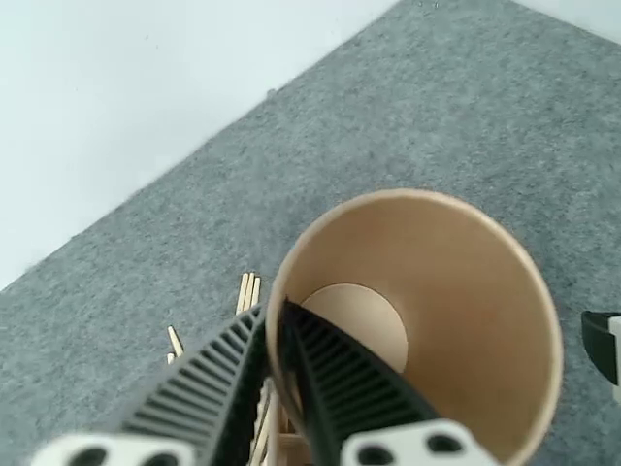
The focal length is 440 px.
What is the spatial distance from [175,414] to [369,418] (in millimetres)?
37

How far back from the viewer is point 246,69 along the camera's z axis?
419 mm

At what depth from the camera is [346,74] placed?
1.395 ft

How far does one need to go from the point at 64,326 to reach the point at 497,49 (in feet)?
1.508

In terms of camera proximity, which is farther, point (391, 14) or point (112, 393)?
point (391, 14)

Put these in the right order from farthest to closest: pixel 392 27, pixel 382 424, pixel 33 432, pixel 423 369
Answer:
pixel 392 27, pixel 33 432, pixel 423 369, pixel 382 424

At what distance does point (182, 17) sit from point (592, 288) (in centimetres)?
43.2

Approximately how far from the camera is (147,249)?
36.4cm

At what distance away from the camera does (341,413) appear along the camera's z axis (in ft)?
0.282

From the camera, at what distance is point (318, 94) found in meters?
0.418

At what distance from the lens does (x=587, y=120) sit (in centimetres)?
39.6

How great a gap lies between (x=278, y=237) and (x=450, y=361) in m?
0.218

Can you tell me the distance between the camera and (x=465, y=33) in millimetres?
441

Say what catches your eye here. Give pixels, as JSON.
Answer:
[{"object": "brown paper cup", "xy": [427, 311]}]

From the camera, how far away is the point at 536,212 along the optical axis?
36.6cm

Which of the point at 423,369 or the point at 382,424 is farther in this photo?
the point at 423,369

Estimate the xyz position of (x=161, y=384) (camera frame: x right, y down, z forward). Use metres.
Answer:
(-0.029, 0.032, 0.092)

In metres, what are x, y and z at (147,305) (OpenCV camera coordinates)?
(-0.119, 0.059, 0.344)
